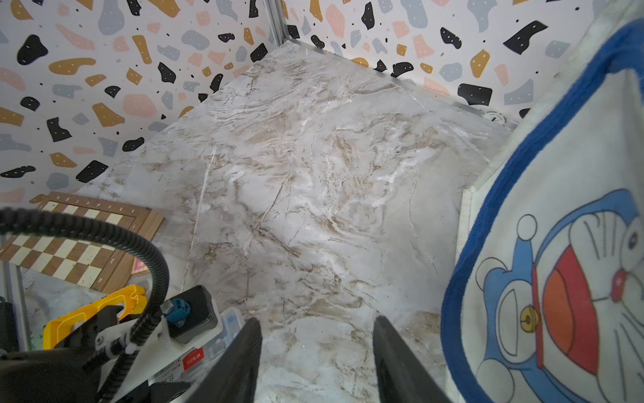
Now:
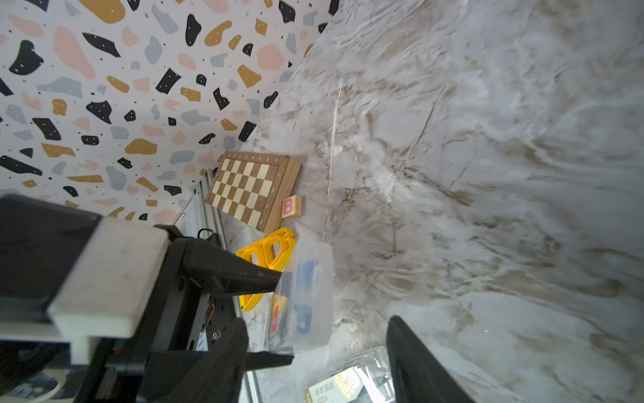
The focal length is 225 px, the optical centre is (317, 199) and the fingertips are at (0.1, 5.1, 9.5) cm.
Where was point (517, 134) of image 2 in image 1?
[325, 212]
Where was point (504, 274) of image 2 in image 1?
[315, 303]
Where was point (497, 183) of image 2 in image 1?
[314, 242]
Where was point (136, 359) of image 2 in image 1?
out of view
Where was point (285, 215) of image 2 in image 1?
[136, 271]
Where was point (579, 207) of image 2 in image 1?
[348, 257]
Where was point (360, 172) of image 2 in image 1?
[224, 229]
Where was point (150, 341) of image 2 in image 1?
out of view
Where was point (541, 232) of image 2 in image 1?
[332, 273]
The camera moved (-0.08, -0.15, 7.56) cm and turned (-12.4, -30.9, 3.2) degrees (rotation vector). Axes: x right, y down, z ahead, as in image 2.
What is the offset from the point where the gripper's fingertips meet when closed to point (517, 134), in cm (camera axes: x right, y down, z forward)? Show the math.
In image 1: (325, 212)
Lens distortion: small
Corrected for the turn = (325, 212) rotated by (12.4, 30.9, -3.2) degrees = (464, 155)
Shift in x = 464 - 517 = -53 px
Pixels from centre = 464 - 317 = 147 px
Depth = (focal length · move right - pixels from centre · move ahead) / shift = (225 · (-0.08) - 147 · 7.56) / (-53) = (-18 - 1111.32) / (-53) = -1129.32 / (-53) = 21.3 cm
Right of the camera ≈ 19.0 cm
Down from the camera ≈ -5.8 cm
Offset = (right, down, depth) - fingertips = (19.0, -5.8, 21.3) - (0.1, 5.1, 9.5) = (18.9, -10.9, 11.8) cm
Would closing now pinch that exact spot? no
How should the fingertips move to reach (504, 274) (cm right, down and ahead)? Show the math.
In image 1: (315, 303)
Lens distortion: small
Corrected for the turn = (315, 303) rotated by (12.4, 30.9, -3.2) degrees = (449, 255)
Shift in x = 449 - 504 = -55 px
Pixels from centre = 449 - 317 = 132 px
Depth = (focal length · move right - pixels from centre · move ahead) / shift = (225 · (-0.08) - 132 · 7.56) / (-55) = (-18 - 997.92) / (-55) = -1015.92 / (-55) = 18.5 cm
Right of the camera ≈ 15.4 cm
Down from the camera ≈ 5.7 cm
Offset = (right, down, depth) - fingertips = (15.4, 5.7, 18.5) - (0.1, 5.1, 9.5) = (15.3, 0.6, 9.0) cm
Would closing now pinch that exact spot? no
